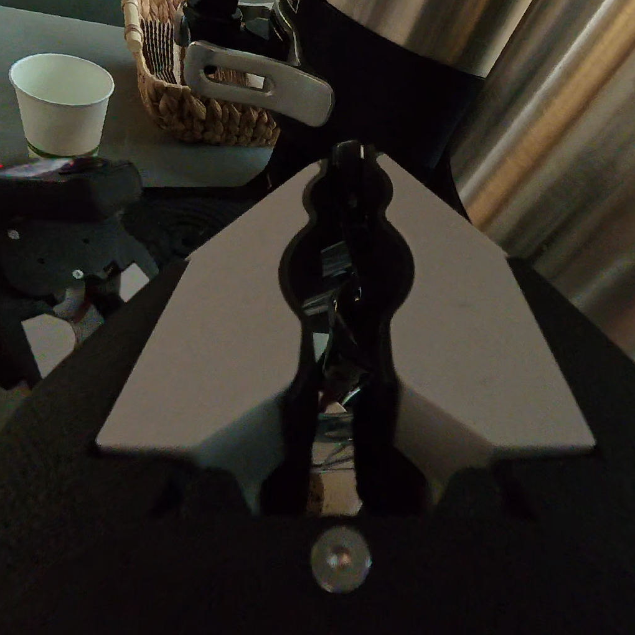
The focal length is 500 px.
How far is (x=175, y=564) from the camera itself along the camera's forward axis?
5.6 centimetres

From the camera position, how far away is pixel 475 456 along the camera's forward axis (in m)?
0.07

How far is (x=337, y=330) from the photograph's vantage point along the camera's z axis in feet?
0.66

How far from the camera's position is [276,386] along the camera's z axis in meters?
0.07

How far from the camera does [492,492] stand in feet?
0.21

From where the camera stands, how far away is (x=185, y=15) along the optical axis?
12.61 inches

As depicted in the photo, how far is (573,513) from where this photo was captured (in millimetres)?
61

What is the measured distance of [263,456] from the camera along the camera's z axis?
3.03 inches

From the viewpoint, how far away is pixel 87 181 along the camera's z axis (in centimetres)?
24.9
